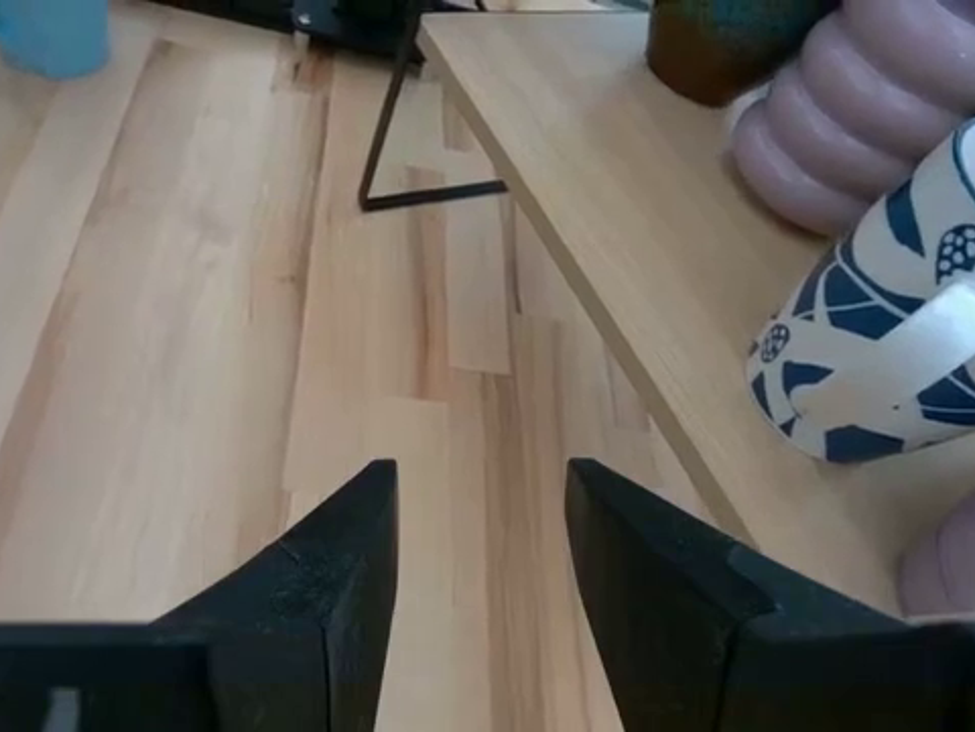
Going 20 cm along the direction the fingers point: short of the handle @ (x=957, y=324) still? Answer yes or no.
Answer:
No
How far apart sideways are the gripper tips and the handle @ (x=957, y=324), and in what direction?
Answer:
Right 12.8 cm
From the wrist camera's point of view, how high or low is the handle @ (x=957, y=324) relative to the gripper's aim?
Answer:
Up 0.7 cm
